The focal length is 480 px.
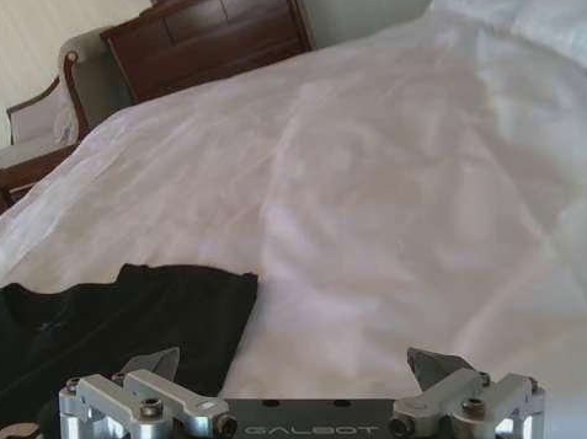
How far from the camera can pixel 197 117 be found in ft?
3.48

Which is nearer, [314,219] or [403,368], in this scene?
[403,368]

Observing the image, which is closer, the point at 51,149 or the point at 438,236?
the point at 438,236

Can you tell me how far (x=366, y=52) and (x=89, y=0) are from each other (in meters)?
2.77

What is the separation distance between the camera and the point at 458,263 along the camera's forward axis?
381 mm

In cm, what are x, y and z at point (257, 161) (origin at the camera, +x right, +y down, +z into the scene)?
(-5.2, -8.4, 70.8)

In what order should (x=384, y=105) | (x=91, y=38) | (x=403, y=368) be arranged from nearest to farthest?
(x=403, y=368)
(x=384, y=105)
(x=91, y=38)

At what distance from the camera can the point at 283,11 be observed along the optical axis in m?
2.71

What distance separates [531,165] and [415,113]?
22.8 cm

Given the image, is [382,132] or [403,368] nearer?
[403,368]

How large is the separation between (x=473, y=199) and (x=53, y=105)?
355.6 cm

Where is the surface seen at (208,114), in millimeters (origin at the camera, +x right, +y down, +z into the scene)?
(-183, -224, 1042)

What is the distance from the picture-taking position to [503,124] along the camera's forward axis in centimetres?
54.9

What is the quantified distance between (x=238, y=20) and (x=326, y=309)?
2.65 meters

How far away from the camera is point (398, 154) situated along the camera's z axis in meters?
0.57

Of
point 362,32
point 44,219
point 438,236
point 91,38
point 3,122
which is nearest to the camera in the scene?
point 438,236

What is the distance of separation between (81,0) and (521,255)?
356.1cm

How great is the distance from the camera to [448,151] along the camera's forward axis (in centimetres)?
54.1

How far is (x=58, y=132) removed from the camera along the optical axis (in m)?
3.08

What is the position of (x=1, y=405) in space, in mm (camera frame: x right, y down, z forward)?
(-251, 160, 392)

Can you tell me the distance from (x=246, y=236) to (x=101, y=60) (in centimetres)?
285.9

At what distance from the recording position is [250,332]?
0.41 m

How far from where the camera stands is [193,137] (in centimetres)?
93.7
